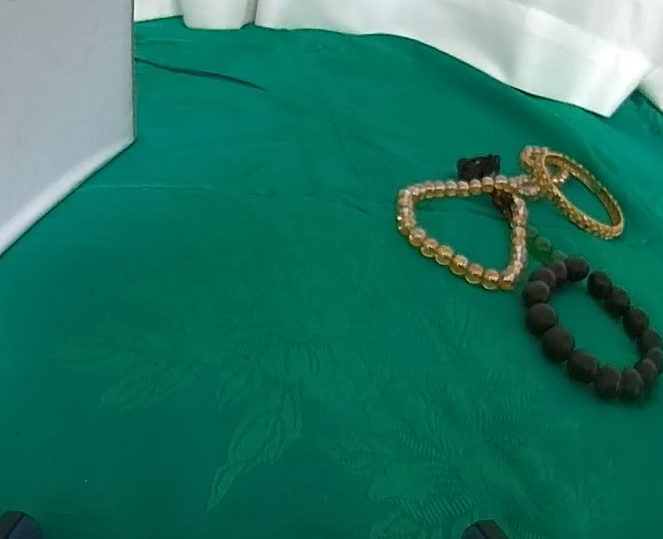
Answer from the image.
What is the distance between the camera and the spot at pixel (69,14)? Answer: About 0.157 m.
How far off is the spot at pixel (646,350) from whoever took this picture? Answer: About 0.189 m.
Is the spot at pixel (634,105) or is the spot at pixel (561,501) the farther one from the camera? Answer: The spot at pixel (634,105).
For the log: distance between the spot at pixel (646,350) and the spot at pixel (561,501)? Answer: About 0.096 m.
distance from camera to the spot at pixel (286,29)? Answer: About 0.451 m.
